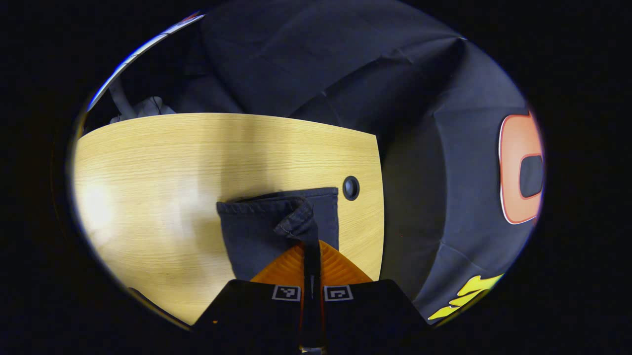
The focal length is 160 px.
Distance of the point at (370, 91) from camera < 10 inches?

No

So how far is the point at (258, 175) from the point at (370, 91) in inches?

18.7

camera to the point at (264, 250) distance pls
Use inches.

8.0

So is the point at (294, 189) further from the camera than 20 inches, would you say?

No

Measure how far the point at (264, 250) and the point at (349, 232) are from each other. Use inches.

8.2

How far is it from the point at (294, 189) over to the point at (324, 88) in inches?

18.9

